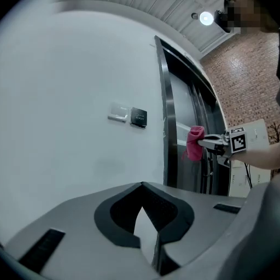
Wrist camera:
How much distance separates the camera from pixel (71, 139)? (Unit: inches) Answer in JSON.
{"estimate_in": 9.8}
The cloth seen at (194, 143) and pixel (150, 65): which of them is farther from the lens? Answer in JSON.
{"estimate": "pixel (150, 65)"}
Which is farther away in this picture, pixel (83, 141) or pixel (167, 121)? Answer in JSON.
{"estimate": "pixel (167, 121)"}
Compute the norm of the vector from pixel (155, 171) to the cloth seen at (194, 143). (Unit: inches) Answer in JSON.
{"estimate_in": 8.5}
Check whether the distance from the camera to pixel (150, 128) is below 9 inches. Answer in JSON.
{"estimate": false}
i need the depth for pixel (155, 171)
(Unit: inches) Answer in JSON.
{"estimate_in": 15.0}
